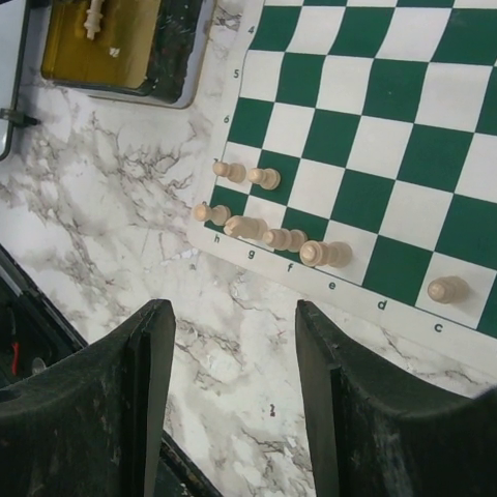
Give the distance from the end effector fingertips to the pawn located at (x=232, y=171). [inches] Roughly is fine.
9
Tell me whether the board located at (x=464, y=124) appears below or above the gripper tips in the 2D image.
above
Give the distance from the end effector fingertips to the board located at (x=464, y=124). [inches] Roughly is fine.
8
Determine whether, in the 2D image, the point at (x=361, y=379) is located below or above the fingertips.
below
